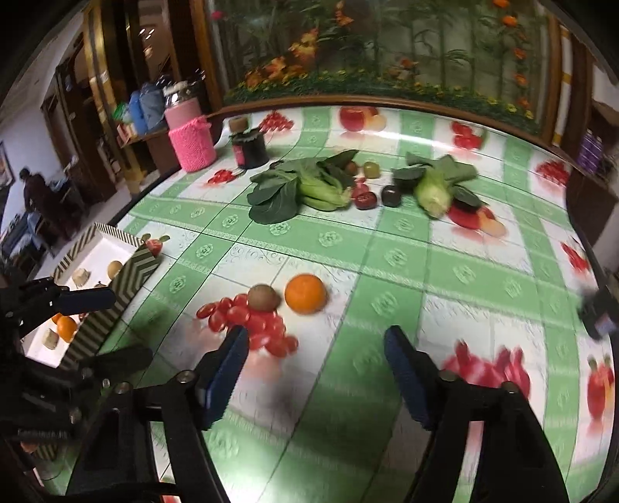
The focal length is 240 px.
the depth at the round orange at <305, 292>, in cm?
About 16.7 cm
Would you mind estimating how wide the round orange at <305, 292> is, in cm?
About 3.2 cm
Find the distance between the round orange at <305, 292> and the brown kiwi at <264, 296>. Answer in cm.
About 3.3 cm
